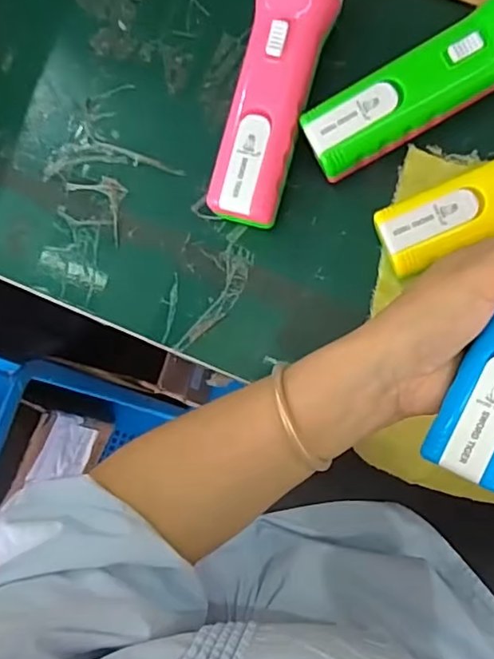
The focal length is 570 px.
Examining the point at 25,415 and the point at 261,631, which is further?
the point at 25,415

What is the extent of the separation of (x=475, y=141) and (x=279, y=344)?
0.185m

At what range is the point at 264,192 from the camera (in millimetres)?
369

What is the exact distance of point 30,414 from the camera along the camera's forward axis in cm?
86.9

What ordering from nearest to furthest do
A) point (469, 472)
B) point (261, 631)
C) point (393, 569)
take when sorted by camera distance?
point (469, 472)
point (261, 631)
point (393, 569)

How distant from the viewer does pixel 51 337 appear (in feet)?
2.951

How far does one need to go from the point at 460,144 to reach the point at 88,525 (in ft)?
1.054

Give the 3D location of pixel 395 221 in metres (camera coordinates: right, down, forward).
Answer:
(0.090, -0.063, 0.344)

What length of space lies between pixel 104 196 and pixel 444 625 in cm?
39.2

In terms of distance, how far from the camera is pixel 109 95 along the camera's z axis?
436 mm

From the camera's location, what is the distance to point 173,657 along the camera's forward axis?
236 mm

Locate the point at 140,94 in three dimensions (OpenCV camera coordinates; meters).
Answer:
(-0.068, -0.157, 0.432)

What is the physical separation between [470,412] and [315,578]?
22.5 cm

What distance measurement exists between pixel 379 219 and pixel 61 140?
229mm

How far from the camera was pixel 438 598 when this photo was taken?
399 mm

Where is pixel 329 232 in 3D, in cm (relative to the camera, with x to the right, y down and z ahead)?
(5.7, -6.3, 38.6)

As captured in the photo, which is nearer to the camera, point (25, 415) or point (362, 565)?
point (362, 565)

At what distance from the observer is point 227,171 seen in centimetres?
37.0

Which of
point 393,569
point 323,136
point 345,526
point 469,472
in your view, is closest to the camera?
point 469,472

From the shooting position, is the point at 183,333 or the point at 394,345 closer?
the point at 394,345

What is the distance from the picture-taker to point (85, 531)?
0.285 m

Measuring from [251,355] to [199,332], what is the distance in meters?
0.037

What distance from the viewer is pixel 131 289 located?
40.6 centimetres
